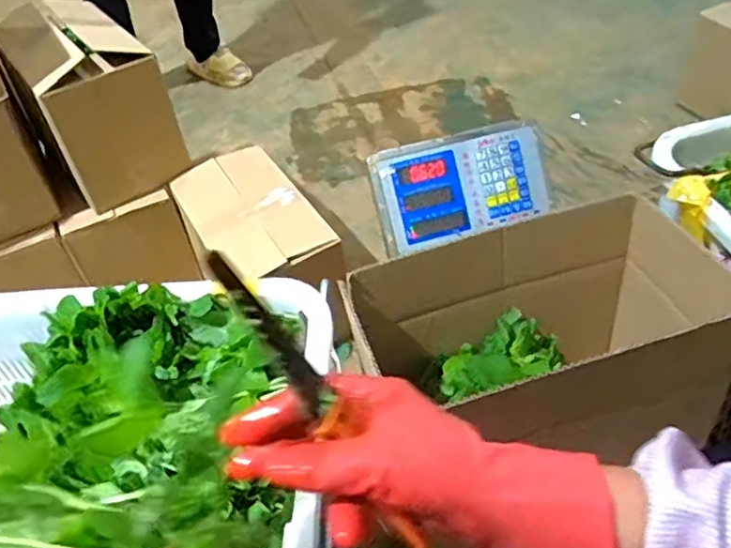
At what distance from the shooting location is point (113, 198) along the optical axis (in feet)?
3.35

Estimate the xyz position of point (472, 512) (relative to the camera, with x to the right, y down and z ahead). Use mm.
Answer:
(54, 120, 316)

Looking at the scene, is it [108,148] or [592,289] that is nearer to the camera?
[592,289]

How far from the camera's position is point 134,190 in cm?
103.3

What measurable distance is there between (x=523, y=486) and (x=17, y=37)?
1056 mm

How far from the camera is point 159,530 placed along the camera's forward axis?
325 millimetres

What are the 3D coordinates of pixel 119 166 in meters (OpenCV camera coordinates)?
(-0.392, -0.172, 1.009)

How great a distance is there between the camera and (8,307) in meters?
0.74

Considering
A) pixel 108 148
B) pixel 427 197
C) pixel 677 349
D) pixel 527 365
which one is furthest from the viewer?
pixel 108 148

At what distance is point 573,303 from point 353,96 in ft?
3.26

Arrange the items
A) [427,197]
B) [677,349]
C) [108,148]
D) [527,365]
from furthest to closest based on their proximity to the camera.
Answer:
1. [108,148]
2. [427,197]
3. [527,365]
4. [677,349]

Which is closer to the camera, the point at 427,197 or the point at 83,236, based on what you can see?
the point at 427,197

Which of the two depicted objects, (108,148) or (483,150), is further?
(108,148)

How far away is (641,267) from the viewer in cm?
68.9

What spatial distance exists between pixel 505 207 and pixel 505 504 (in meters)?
0.55

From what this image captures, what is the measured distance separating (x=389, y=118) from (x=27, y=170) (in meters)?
0.81

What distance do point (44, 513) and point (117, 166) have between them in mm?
809

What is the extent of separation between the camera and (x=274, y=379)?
0.64 m

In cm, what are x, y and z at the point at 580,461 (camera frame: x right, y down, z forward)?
(11.4, 10.0, 33.6)

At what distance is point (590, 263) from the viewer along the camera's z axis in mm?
729

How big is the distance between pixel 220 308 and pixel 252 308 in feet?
1.29

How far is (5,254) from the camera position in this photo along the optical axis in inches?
39.50

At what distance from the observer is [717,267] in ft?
1.96
